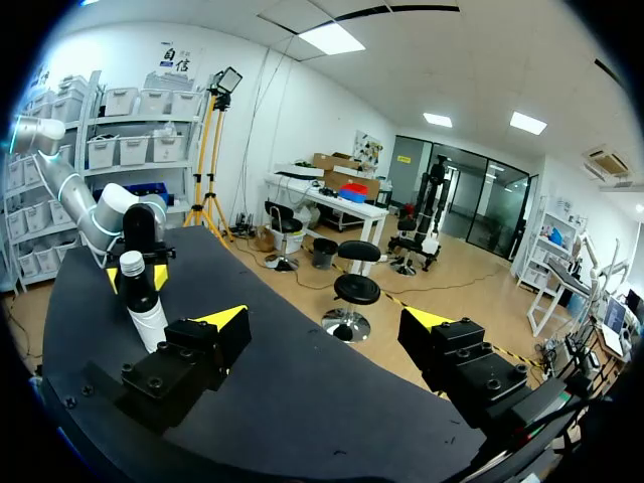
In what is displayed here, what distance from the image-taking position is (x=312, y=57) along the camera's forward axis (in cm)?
215.3

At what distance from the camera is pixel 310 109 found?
2.846 m

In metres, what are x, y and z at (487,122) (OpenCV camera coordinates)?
(2.833, -2.026, 2.517)

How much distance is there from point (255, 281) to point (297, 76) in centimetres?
305.6

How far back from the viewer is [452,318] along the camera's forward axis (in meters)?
1.727

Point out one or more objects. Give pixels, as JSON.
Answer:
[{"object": "bottle", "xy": [147, 307]}]

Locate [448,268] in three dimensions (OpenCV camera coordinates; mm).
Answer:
(1877, 478, 2876)

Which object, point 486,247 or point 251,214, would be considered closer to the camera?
point 251,214

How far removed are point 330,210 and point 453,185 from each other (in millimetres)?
3450

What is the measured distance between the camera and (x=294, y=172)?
7.617 feet

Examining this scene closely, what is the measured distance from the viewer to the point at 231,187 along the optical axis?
2.431 m

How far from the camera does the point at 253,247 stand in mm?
2446

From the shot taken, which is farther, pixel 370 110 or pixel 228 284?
pixel 370 110

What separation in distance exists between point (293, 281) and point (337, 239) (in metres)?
1.313

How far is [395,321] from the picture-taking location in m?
1.641

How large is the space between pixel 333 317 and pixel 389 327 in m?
0.475

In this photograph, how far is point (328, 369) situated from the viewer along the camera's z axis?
1.108 feet
